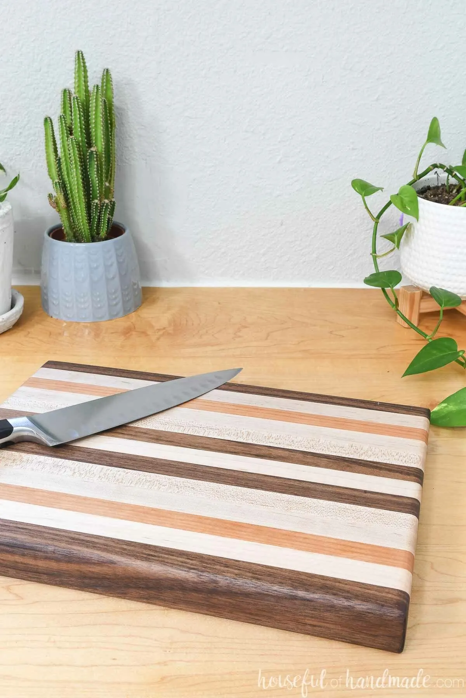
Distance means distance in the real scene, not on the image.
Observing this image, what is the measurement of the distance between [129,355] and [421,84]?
589mm

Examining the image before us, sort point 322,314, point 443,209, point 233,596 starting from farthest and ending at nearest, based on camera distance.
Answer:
point 322,314 → point 443,209 → point 233,596

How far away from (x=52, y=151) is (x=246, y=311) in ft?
1.22

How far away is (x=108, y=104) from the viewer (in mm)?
909

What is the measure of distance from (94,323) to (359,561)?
23.4 inches

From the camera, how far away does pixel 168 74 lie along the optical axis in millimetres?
945

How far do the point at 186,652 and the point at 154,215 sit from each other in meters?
0.73

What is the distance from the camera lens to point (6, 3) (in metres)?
0.91

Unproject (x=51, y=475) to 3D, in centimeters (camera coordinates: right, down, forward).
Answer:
(-17, 12, 58)

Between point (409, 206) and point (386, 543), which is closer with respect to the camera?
point (386, 543)

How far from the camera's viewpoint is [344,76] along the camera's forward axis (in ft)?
3.07

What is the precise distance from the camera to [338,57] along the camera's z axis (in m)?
0.93

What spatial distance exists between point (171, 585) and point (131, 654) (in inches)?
2.2

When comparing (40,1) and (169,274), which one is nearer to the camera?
(40,1)

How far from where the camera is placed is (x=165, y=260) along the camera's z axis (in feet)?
3.53

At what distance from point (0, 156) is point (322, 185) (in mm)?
514

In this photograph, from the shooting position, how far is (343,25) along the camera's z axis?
91 cm

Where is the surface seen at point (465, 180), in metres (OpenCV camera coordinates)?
(0.32, -0.23, 0.86)

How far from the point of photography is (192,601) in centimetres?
49

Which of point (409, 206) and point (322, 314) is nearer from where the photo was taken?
point (409, 206)

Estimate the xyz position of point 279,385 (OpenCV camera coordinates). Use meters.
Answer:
(0.06, 0.05, 0.81)

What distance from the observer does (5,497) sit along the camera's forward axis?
0.56m

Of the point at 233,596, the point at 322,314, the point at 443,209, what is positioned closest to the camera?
the point at 233,596
